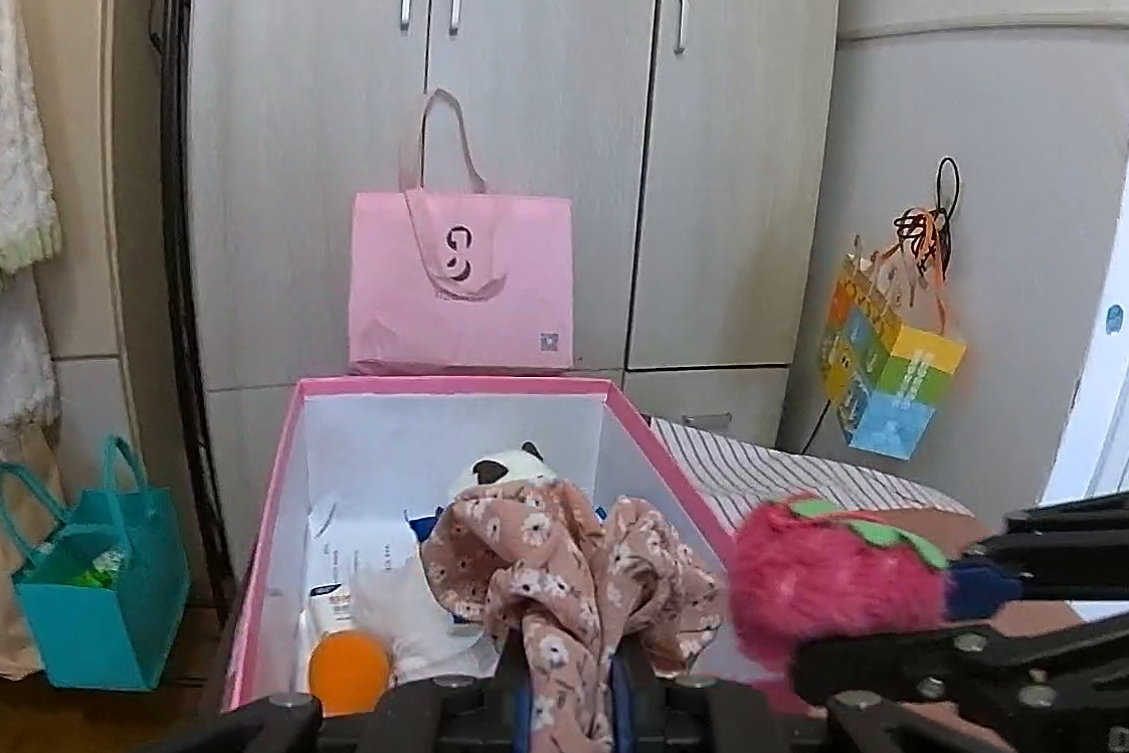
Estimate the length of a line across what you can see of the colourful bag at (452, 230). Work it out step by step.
Actual size ≈ 31.0 cm
Edge pixels: (352, 230), (570, 230)
Size in the image = 570 − 352 = 218 px
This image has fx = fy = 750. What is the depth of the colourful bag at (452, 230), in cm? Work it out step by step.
Depth = focal length × actual size / size in the image = 750 × 31.0 / 218 = 106.7 cm
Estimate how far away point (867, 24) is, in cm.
107.0
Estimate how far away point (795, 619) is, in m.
0.172
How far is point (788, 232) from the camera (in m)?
1.256
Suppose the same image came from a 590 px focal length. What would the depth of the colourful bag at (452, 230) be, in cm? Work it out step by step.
Depth = focal length × actual size / size in the image = 590 × 31.0 / 218 = 83.9 cm
